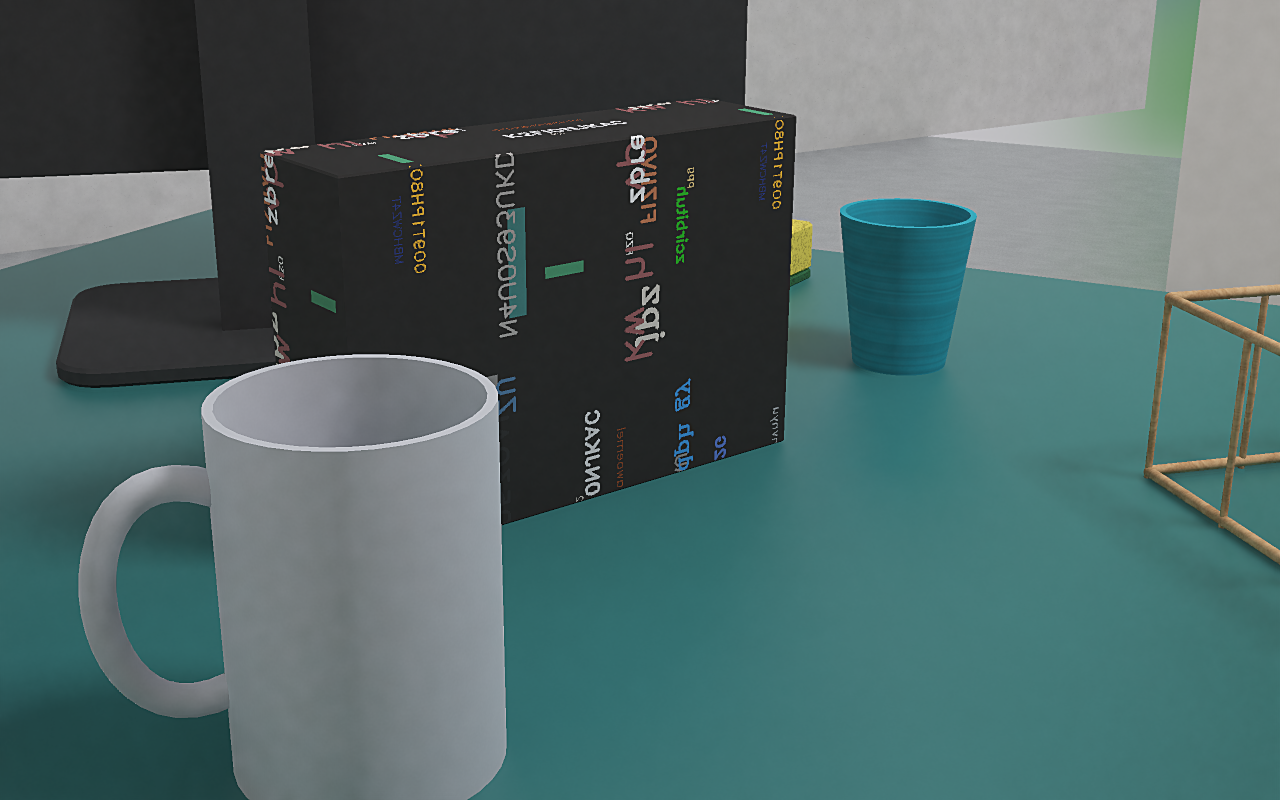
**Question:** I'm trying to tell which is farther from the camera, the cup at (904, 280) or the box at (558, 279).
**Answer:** Between the cup at (904, 280) and the box at (558, 279), the more distant from the lens is the cup.

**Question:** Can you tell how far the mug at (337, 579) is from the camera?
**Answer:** The estimated depth of the mug at (337, 579) from the camera is 41.6 centimeters.

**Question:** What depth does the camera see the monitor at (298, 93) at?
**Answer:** Relative to the camera, the monitor at (298, 93) sits at a depth of 82.3 centimeters.

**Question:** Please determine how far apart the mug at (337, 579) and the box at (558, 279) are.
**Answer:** The distance of the mug at (337, 579) from the box at (558, 279) is about 23.1 centimeters.

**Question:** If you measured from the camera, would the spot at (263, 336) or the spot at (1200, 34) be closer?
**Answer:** In this photo, of the spot at (263, 336) and the spot at (1200, 34), the one closer to the camera is the spot at (263, 336).

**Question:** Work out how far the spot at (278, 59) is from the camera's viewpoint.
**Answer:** The range from the camera to the spot at (278, 59) is 81.5 centimeters.

